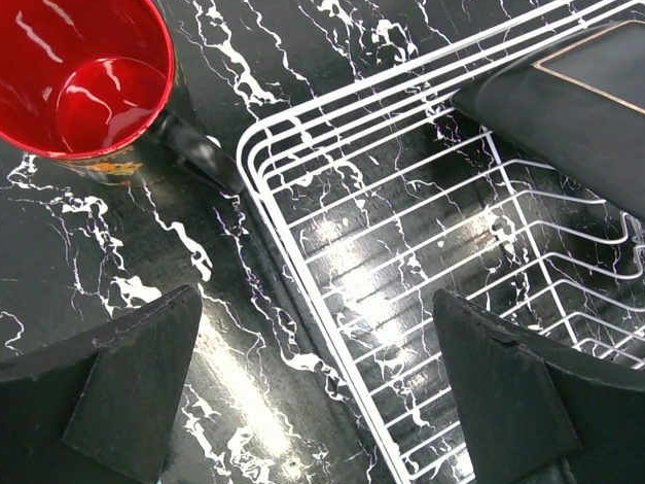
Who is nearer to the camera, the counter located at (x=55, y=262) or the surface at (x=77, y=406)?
Out of the counter located at (x=55, y=262) and the surface at (x=77, y=406), closest to the camera is the surface at (x=77, y=406).
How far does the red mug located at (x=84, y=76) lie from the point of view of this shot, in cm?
The distance from the camera to the red mug located at (x=84, y=76) is 29.1cm.
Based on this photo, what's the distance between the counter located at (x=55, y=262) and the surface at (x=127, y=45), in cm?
The real-world distance between the counter located at (x=55, y=262) and the surface at (x=127, y=45) is approximately 16.6cm.
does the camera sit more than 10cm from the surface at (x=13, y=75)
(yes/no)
Yes.
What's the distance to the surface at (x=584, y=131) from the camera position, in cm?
Seen from the camera, the surface at (x=584, y=131) lies at a depth of 24.6cm.
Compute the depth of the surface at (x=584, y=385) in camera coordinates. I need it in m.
The surface at (x=584, y=385) has a depth from the camera of 0.066m.
